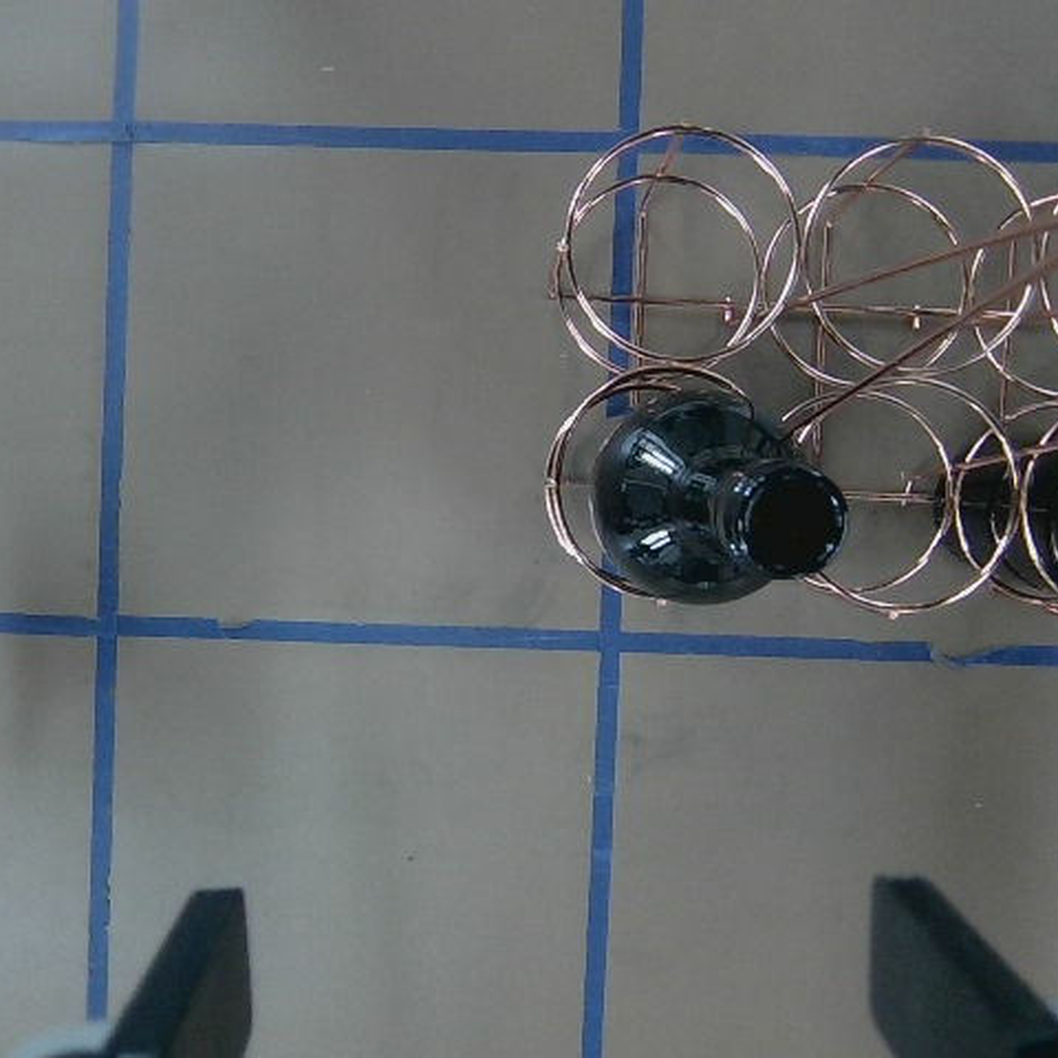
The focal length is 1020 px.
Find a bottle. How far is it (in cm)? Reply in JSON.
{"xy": [715, 508], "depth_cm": 25.6}
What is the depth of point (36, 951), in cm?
50.1
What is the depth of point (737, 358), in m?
0.483
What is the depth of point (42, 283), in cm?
49.1
